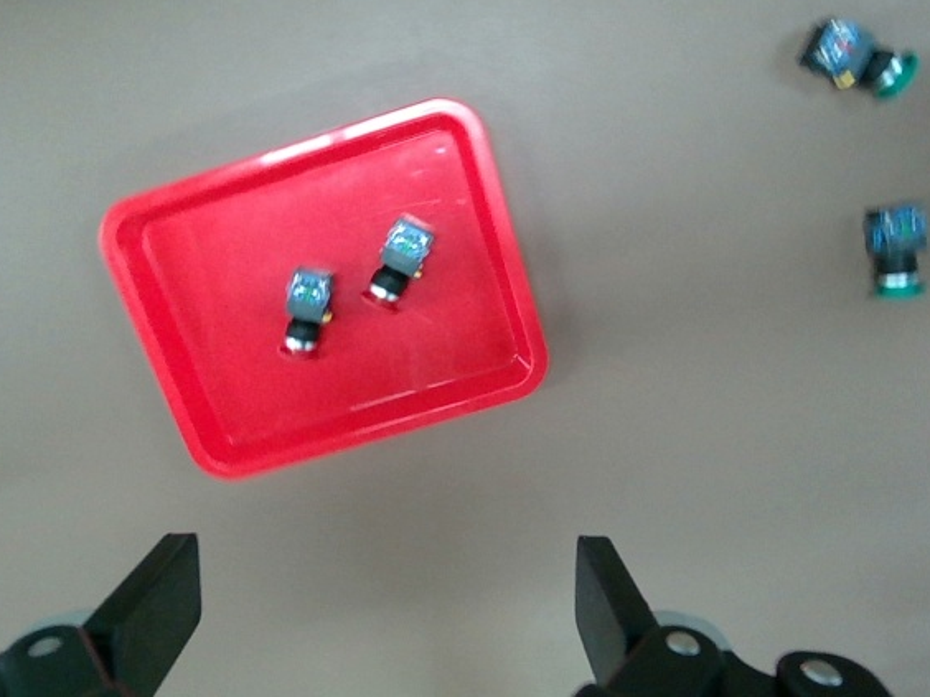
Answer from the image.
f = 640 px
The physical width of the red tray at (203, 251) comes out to 33.2 cm.
